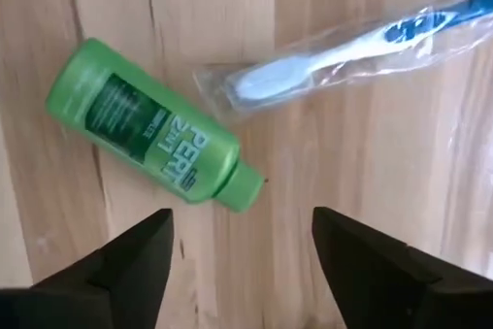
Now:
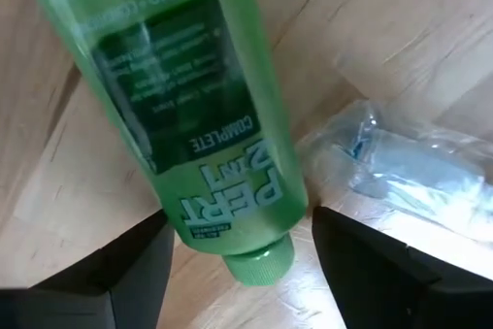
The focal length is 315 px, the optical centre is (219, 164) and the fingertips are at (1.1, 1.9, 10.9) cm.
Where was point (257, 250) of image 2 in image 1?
[229, 175]
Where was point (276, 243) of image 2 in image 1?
[236, 162]
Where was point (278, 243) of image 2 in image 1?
[237, 161]
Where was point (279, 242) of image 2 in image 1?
[237, 160]
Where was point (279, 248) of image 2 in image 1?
[241, 162]
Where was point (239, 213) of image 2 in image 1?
[193, 159]
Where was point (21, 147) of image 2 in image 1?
[92, 199]
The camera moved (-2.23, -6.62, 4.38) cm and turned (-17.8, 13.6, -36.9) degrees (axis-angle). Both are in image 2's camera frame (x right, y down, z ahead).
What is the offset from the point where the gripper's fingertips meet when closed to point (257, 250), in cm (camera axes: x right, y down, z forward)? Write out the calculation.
Match in image 1: (229, 175)
Lens distortion: small
Without the rotation = (229, 175) rotated by (17.8, -13.6, 36.9) degrees = (180, 60)
Shift in y = 60 - 250 = -190 px
Pixels from centre = 60 - 164 = -104 px
Depth = (focal length * move down - pixels from centre * move ahead) / shift = (315 * (-6.62) - (-104) * 4.38) / (-190) = (-2085.3 - (-455.52)) / (-190) = -1629.78 / (-190) = 8.6 cm
Right of the camera = (x - centre x) * depth / focal length = (257 - 219) * 8.6 / 315 = 1.0 cm
Down from the camera = (y - centre y) * depth / focal length = (250 - 164) * 8.6 / 315 = 2.3 cm
From the fingertips = (right, down, depth) - fingertips = (1.0, 2.3, 8.6) - (1.1, 1.9, 10.9) = (-0.1, 0.4, -2.3) cm
Is that point where the fingertips would close? yes
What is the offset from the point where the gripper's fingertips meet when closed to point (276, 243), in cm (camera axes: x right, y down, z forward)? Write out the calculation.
Match in image 1: (236, 162)
Lens distortion: small
Without the rotation = (236, 162) rotated by (17.8, -13.6, 36.9) degrees = (194, 54)
Shift in y = 54 - 243 = -189 px
Pixels from centre = 54 - 164 = -110 px
Depth = (focal length * move down - pixels from centre * move ahead) / shift = (315 * (-6.62) - (-110) * 4.38) / (-189) = (-2085.3 - (-481.8)) / (-189) = -1603.5 / (-189) = 8.5 cm
Right of the camera = (x - centre x) * depth / focal length = (276 - 219) * 8.5 / 315 = 1.5 cm
Down from the camera = (y - centre y) * depth / focal length = (243 - 164) * 8.5 / 315 = 2.1 cm
From the fingertips = (right, down, depth) - fingertips = (1.5, 2.1, 8.5) - (1.1, 1.9, 10.9) = (0.4, 0.2, -2.4) cm
Is that point where the fingertips would close? yes
